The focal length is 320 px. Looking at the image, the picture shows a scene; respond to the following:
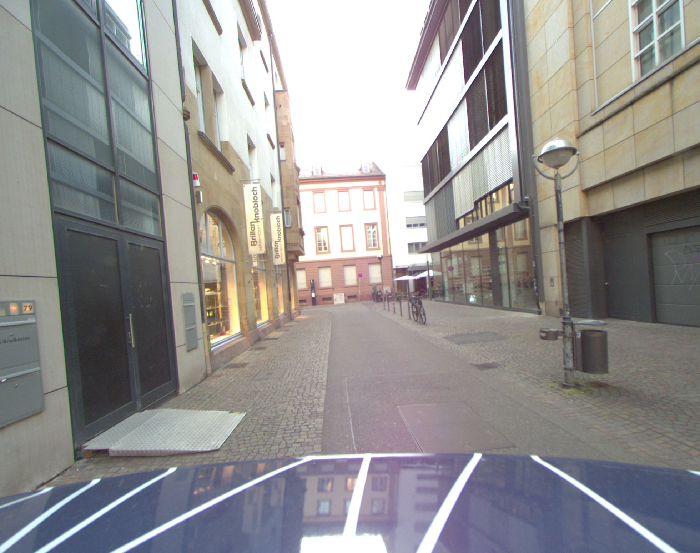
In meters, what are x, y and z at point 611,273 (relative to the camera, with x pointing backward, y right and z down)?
(-9.02, 7.62, -0.07)

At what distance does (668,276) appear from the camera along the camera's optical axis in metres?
7.45

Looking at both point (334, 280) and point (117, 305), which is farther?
point (334, 280)

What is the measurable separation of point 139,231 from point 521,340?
8679mm

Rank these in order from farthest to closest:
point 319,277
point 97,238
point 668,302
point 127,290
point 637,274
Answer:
point 319,277 > point 637,274 > point 668,302 > point 127,290 > point 97,238

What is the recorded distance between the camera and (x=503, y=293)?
46.6 ft

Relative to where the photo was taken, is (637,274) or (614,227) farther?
(614,227)

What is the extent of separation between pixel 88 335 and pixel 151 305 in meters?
1.30

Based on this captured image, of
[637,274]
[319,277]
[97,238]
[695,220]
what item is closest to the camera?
[97,238]

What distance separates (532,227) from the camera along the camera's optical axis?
11.3m

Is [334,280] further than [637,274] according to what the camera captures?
Yes

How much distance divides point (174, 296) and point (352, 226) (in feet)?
102

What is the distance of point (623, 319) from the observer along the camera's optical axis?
8673mm

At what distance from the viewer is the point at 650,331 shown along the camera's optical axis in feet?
25.0

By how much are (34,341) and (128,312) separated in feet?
4.52

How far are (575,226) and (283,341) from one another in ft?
33.2

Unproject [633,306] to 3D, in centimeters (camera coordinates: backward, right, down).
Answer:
(-833, 770, 81)

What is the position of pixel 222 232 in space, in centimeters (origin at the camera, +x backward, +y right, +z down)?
(-905, -340, -115)

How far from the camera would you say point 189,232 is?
20.3ft

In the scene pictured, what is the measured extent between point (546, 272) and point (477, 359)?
6053 mm

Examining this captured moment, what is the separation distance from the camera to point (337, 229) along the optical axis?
1405 inches

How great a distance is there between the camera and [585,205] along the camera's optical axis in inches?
362

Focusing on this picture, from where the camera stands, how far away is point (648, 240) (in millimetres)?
7889
